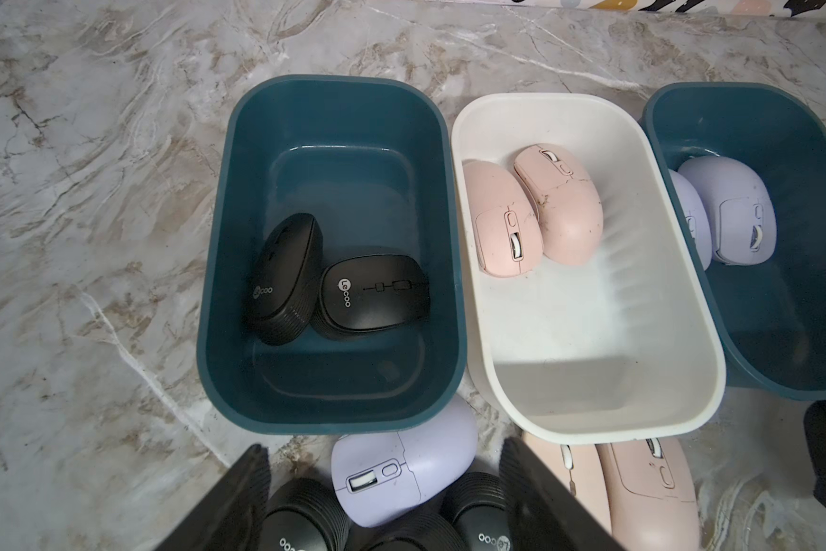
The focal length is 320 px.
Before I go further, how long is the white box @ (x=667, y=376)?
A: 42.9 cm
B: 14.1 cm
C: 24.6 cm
C: 24.6 cm
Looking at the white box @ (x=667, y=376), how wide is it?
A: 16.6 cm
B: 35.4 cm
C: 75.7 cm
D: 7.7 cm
A: 16.6 cm
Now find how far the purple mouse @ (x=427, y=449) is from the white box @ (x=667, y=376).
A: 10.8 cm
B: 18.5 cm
B: 18.5 cm
